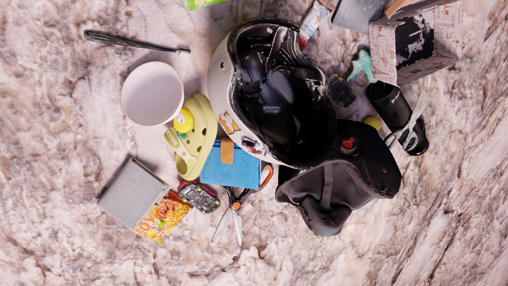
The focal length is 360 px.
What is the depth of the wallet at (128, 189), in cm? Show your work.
Opposite edges: (150, 170), (114, 217)
Real size across the line of sight ≈ 12.5 cm
Size in the image = sqrt((150 - 114)^2 + (217 - 170)^2) = 59 px
Distance = focal length * real size / size in the image = 360 * 12.5 / 59 = 76.3 cm
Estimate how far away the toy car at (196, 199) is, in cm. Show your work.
Opposite edges: (179, 184), (217, 208)
Real size across the line of sight ≈ 10.3 cm
Size in the image = sqrt((217 - 179)^2 + (208 - 184)^2) = 45 px
Distance = focal length * real size / size in the image = 360 * 10.3 / 45 = 82.4 cm
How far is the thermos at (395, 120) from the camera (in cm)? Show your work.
Opposite edges: (374, 83), (424, 152)
Real size across the line of sight ≈ 20.8 cm
Size in the image = sqrt((424 - 374)^2 + (152 - 83)^2) = 85 px
Distance = focal length * real size / size in the image = 360 * 20.8 / 85 = 88.1 cm
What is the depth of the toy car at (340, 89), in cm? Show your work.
Opposite edges: (329, 76), (352, 103)
Real size across the line of sight ≈ 7.6 cm
Size in the image = sqrt((352 - 329)^2 + (103 - 76)^2) = 35 px
Distance = focal length * real size / size in the image = 360 * 7.6 / 35 = 78.2 cm
